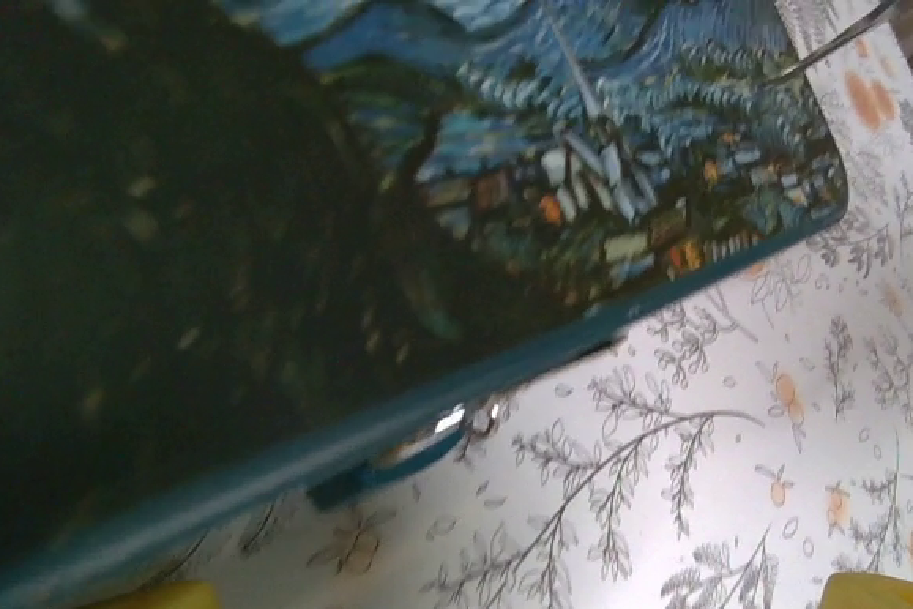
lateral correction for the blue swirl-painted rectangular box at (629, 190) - Right.
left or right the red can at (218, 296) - Not found.
